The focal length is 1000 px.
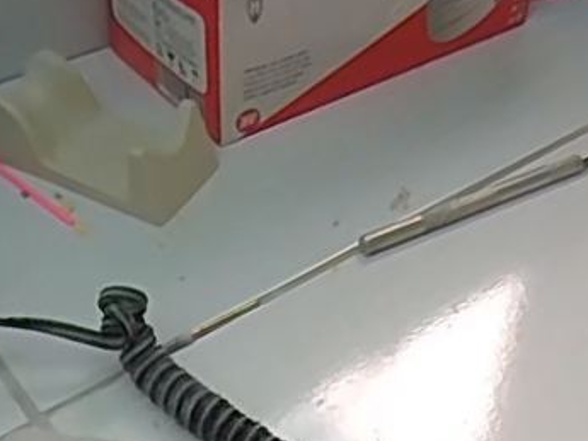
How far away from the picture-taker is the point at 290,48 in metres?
0.44

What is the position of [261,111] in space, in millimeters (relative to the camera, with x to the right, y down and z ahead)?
(-15, -49, 448)

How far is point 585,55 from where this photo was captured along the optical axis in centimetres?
54.8

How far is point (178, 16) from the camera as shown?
0.43m

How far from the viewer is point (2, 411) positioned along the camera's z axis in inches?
13.35

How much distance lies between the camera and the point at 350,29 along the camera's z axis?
1.486 ft

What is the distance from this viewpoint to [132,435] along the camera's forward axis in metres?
0.33

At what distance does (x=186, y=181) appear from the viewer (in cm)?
41.4

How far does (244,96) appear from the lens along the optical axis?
43.6 centimetres

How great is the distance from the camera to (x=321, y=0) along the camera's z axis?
0.43 metres
